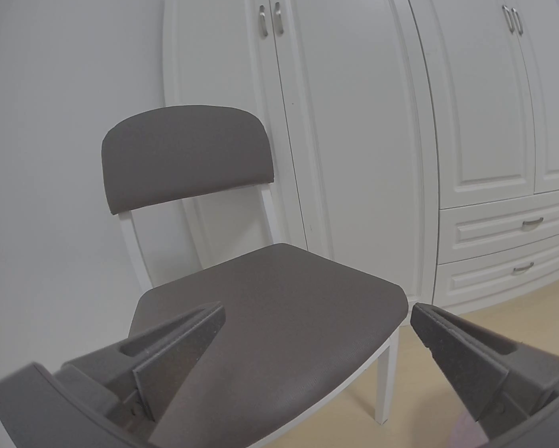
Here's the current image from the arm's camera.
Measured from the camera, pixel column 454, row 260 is 0.50 m away.
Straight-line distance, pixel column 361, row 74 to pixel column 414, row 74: 0.14 m.
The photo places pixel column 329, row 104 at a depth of 0.47 m.
